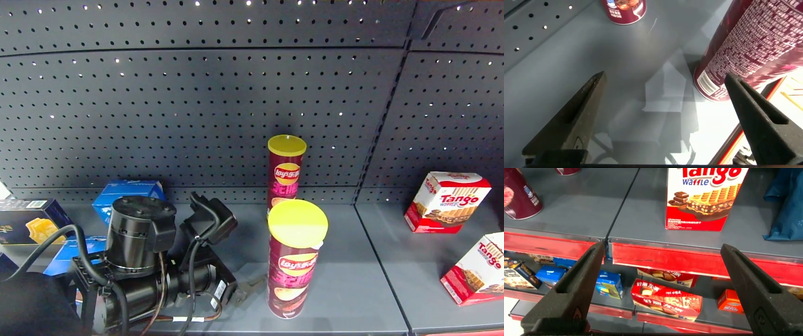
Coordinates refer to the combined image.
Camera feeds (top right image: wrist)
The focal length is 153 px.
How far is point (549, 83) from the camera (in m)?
0.21
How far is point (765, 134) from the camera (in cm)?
7.9
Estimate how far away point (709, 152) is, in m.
0.17
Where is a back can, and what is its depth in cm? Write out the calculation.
Pixel: (623, 10)
Edge pixels: (606, 12), (645, 12)
Apparent size = 645 - 606 = 39 px
Physical size ~ 5.8 cm
Depth = focal length * physical size / apparent size = 153 * 5.8 / 39 = 22.8 cm
